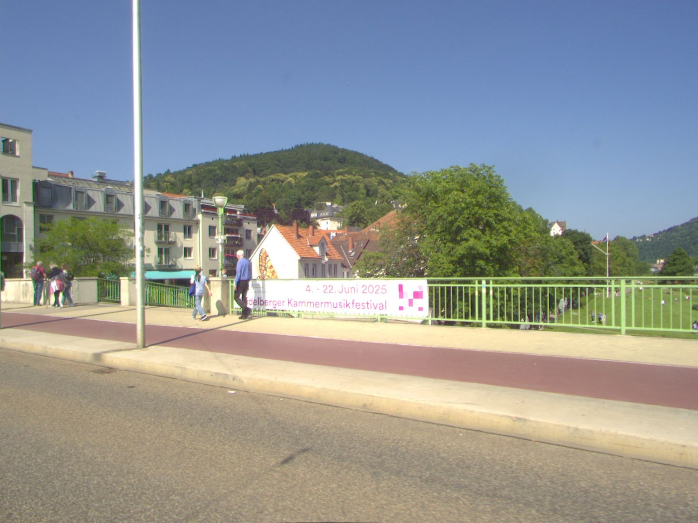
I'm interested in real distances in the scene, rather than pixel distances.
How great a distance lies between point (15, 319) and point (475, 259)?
24.4 m

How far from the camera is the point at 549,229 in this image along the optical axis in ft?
166

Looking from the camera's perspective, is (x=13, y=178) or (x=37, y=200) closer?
(x=13, y=178)

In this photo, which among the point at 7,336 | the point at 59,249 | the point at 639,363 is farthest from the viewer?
the point at 59,249

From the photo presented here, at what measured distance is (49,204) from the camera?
4125 centimetres

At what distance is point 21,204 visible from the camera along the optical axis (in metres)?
38.4

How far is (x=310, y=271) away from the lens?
52585 millimetres

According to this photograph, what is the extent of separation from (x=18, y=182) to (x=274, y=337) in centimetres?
4301

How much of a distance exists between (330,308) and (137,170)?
5609 mm

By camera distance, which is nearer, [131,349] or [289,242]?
[131,349]

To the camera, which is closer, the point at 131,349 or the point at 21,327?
the point at 131,349

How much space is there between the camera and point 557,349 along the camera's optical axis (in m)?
7.02

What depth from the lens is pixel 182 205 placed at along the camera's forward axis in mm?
52892

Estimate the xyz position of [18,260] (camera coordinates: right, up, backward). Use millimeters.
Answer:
(-32096, 79, -39866)

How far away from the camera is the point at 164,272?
164 ft

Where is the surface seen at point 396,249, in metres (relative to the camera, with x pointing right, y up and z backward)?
(3.42, 0.82, -31.34)

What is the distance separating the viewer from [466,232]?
2855 centimetres

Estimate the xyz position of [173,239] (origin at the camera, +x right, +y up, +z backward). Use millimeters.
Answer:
(-21544, 2662, -51568)

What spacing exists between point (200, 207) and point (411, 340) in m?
51.5

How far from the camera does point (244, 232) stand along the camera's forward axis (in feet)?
200

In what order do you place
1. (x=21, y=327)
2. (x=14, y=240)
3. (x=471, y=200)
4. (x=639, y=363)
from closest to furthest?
(x=639, y=363) < (x=21, y=327) < (x=471, y=200) < (x=14, y=240)

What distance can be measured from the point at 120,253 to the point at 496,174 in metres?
32.6

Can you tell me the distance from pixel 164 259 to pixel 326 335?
47635 millimetres
